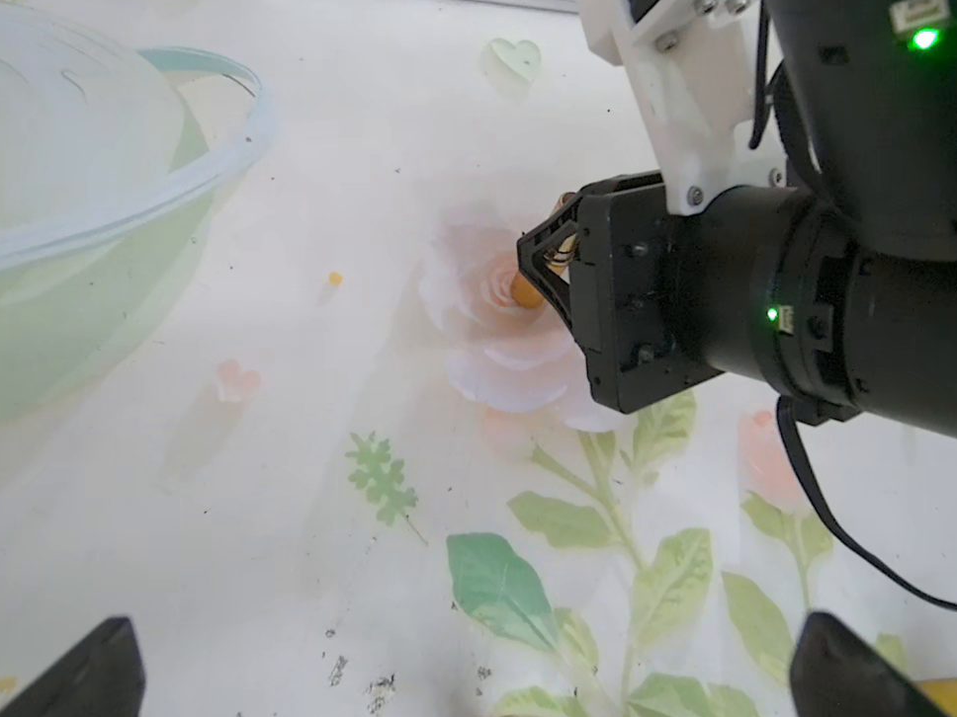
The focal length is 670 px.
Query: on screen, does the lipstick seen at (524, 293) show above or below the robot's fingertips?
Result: above
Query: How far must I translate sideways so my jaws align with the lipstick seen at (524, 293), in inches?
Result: 1 right
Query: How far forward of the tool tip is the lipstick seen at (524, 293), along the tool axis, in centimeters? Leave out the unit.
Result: 22
